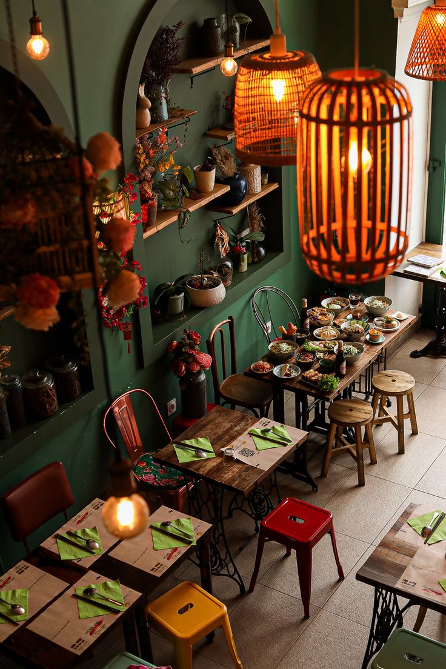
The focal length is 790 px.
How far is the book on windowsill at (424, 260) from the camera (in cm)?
764.8
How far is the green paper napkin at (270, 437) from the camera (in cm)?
537.1
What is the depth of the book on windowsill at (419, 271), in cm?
753.5
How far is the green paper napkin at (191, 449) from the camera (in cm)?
527.3
